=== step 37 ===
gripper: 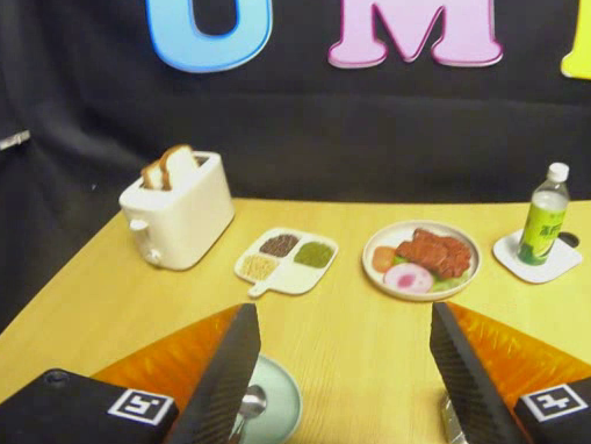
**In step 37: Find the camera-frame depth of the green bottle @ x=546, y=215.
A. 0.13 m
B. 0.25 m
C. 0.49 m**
C

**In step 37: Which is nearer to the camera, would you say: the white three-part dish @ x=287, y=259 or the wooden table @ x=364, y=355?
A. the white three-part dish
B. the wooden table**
B

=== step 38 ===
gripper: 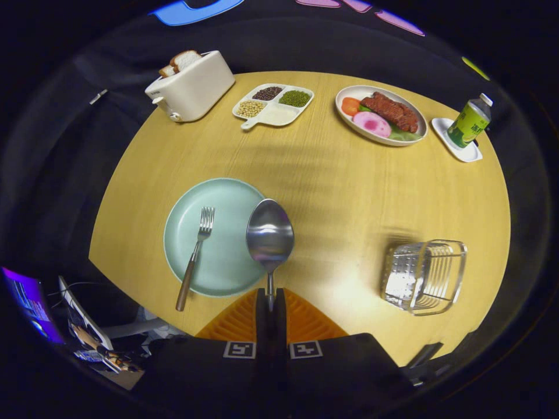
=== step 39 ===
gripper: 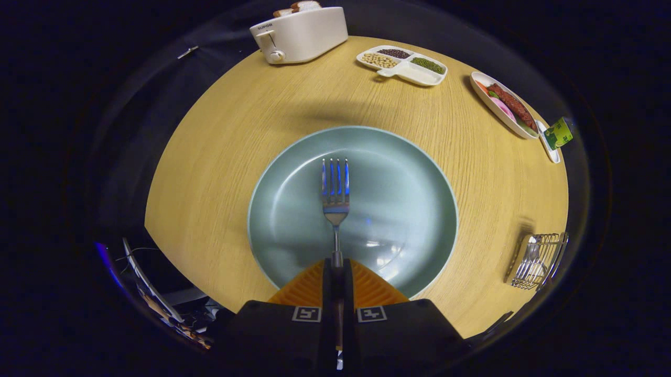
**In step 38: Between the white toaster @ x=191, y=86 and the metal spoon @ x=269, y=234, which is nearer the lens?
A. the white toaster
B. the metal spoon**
B

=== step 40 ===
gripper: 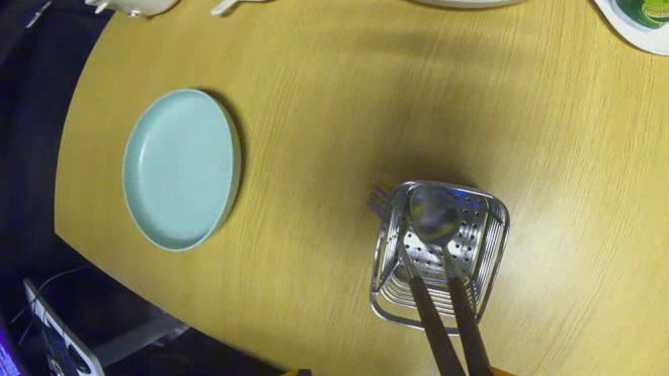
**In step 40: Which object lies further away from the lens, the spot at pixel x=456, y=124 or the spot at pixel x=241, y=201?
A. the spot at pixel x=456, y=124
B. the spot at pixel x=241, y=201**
B

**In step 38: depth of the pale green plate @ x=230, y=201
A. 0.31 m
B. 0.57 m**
A

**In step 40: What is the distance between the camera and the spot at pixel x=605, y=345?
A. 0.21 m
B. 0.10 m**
A

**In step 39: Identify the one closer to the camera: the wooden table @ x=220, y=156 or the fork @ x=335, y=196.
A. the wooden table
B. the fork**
B

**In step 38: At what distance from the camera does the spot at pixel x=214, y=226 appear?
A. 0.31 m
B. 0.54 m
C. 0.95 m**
A

